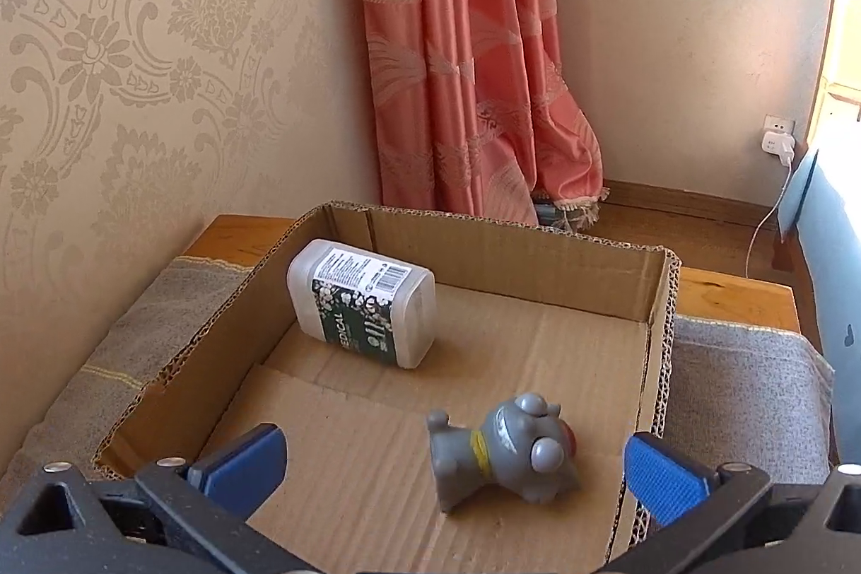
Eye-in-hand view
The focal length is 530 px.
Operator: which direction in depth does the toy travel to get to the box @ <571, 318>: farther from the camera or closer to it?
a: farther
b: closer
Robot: a
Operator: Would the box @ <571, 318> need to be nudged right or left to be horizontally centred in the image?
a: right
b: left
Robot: b
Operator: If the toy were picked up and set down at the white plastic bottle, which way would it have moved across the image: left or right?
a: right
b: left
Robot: b
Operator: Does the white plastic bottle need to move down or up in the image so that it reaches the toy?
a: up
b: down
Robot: b
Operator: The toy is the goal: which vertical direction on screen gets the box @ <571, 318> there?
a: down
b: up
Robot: a
